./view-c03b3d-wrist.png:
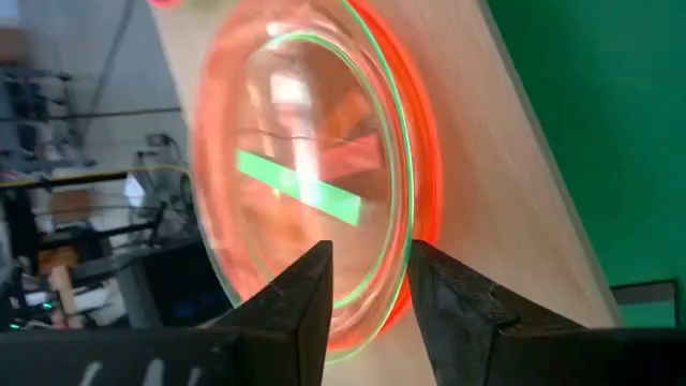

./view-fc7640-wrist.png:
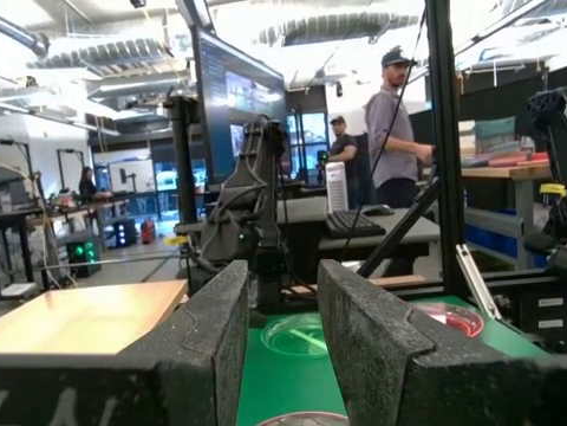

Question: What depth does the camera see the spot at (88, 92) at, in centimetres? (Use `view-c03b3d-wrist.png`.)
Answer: About 350.8 cm.

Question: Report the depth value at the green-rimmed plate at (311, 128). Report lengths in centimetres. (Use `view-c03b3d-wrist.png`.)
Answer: The camera is 15.8 cm from the green-rimmed plate at (311, 128).

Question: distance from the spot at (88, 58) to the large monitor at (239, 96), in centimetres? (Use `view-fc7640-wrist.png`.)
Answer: Somewhere around 382.0 cm.

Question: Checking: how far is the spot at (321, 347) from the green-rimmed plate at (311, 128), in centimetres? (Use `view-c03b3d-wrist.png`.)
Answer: Roughly 10.4 cm in a straight line.

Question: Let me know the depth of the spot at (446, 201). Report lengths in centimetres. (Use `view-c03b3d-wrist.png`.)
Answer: Maybe 12.0 cm.

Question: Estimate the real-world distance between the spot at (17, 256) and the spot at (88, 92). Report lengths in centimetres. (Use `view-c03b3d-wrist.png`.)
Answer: About 214.1 cm, straight-line.

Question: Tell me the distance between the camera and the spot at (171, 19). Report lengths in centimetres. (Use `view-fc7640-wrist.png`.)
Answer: Estimated at 399.7 cm.

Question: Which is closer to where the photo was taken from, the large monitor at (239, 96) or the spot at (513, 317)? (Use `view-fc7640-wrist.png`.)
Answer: Pretty sure it's the spot at (513, 317).

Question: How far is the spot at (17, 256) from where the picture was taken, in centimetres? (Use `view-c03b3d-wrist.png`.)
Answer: Its depth is about 205.2 cm.

